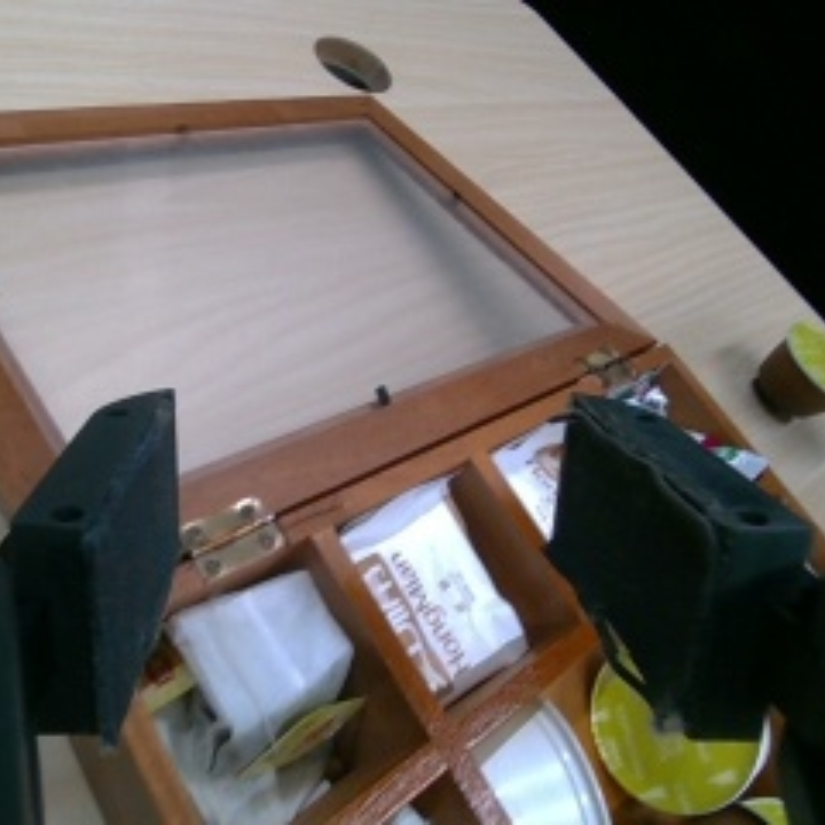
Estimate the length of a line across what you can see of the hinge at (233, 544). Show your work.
Physical size ≈ 1.5 cm
Edges: (219, 513), (243, 566)
Size in pixels = sqrt((243 - 219)^2 + (566 - 513)^2) = 58 px
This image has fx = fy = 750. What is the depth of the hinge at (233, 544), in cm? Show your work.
Distance from the camera = focal length * physical size / size in pixels = 750 * 1.5 / 58 = 19.4 cm
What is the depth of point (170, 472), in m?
0.10
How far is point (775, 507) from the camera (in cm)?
7.3
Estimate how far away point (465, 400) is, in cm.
24.5
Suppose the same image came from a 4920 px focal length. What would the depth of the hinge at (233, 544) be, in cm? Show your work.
Distance from the camera = focal length * physical size / size in pixels = 4920 * 1.5 / 58 = 127.2 cm
